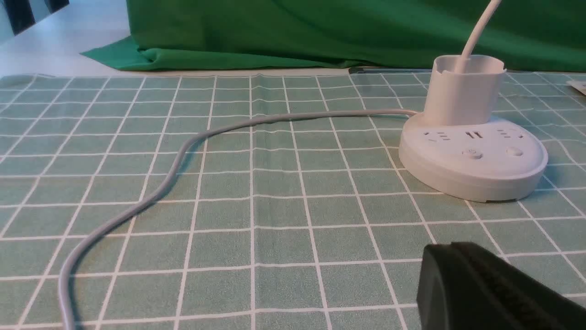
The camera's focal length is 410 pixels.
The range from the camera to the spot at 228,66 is 59.5 centimetres.
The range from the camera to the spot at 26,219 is 34.2 centimetres.
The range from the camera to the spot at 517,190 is 36.3 centimetres.
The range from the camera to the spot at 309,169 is 40.5 centimetres.
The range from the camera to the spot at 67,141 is 43.5 centimetres.
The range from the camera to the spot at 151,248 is 31.9 centimetres.
